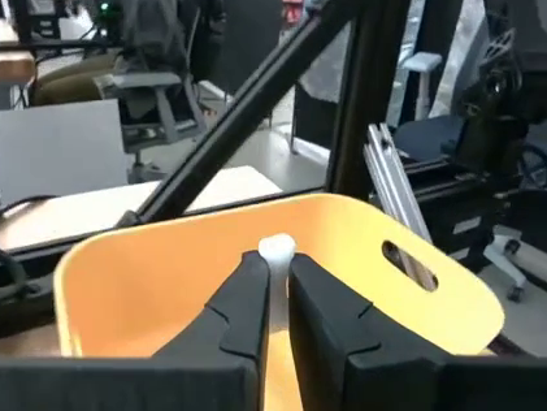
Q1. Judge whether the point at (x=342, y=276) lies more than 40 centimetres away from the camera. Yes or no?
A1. no

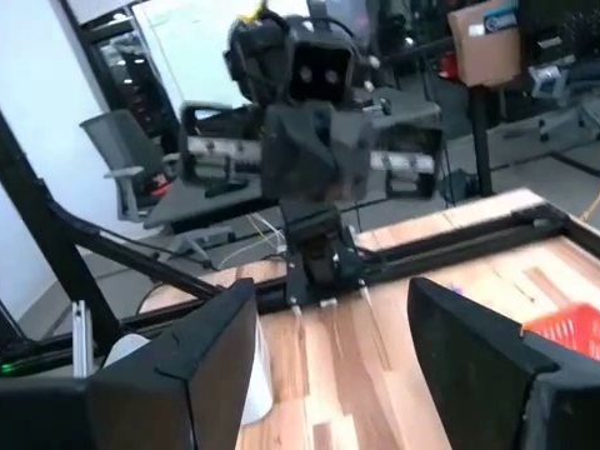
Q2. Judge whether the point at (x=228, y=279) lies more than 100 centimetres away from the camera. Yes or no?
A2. no

